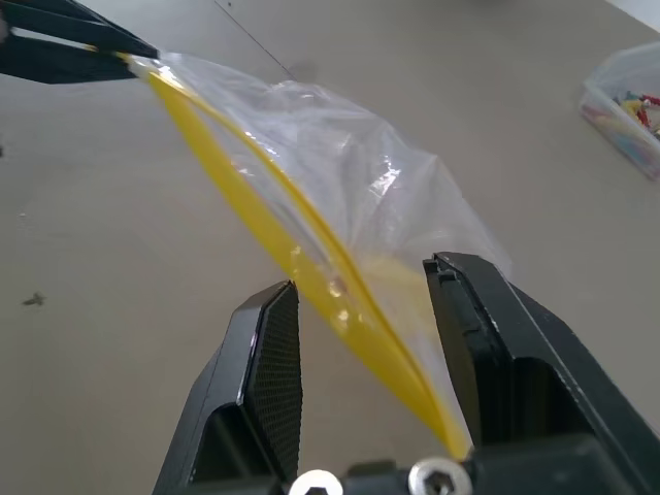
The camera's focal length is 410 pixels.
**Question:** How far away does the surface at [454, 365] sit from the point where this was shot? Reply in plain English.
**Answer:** Around 73 mm.

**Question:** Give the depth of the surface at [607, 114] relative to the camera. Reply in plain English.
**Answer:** About 342 mm from the camera.

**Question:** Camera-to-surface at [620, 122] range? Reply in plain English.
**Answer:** Its depth is about 337 mm.

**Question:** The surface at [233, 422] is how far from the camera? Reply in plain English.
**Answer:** It's roughly 63 mm from the lens.

